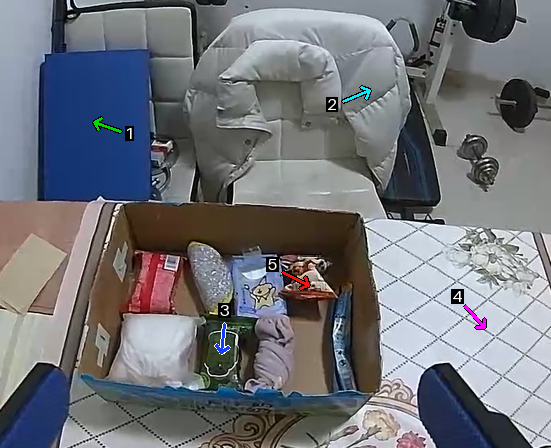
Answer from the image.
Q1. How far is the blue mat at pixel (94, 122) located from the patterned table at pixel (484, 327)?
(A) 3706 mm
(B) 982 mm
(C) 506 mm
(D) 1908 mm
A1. B

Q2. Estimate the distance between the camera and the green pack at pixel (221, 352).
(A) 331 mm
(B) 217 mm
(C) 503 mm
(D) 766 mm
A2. C

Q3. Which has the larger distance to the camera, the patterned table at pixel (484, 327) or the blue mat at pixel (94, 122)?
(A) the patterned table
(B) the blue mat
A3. B

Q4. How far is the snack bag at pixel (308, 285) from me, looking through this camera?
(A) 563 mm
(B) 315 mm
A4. A

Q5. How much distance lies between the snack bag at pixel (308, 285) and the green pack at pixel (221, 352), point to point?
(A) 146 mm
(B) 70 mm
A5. A

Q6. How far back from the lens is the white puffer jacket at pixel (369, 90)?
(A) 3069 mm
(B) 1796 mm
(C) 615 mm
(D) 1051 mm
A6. D

